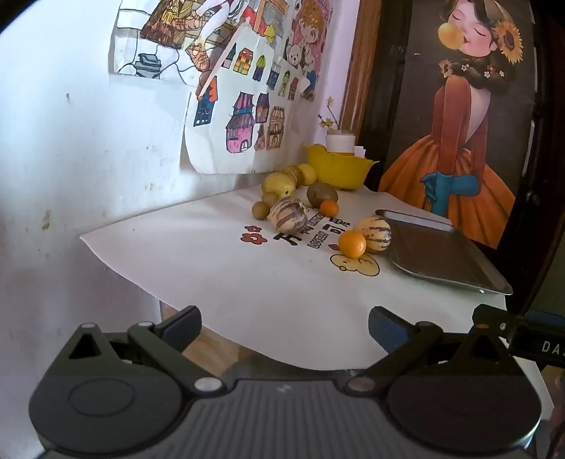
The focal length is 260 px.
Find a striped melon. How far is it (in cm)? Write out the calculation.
Location: (374, 230)
Endpoints: (365, 217), (384, 250)
Size in pixels = sqrt((384 - 365)^2 + (250 - 217)^2) = 38 px
Actual size ≈ 4.9 cm
Distance from the camera = focal length * actual size / size in pixels = 260 * 4.9 / 38 = 33.5 cm
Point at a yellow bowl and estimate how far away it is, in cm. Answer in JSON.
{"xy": [337, 169], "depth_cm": 65.4}
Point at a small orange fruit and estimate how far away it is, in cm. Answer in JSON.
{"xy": [352, 244], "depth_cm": 30.3}
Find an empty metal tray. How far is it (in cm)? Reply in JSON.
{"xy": [438, 252], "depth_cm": 39.3}
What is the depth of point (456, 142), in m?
0.802
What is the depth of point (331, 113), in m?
0.748
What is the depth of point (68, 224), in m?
0.204
